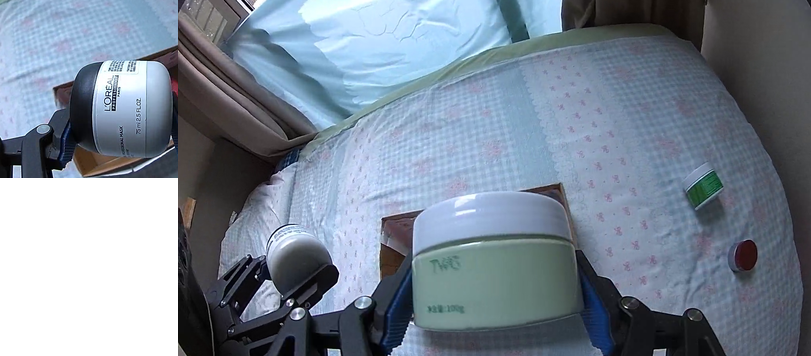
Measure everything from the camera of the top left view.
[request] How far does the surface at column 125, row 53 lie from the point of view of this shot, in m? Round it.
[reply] 0.45 metres.
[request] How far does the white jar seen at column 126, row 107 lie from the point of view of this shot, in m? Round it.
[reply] 0.08 metres.
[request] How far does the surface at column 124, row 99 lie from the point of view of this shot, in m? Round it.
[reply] 0.08 metres.
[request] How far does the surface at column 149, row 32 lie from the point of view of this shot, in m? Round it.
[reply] 0.45 metres.
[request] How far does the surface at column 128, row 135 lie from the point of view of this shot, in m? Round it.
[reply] 0.09 metres.
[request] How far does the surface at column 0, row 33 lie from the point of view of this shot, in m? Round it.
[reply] 0.54 metres.
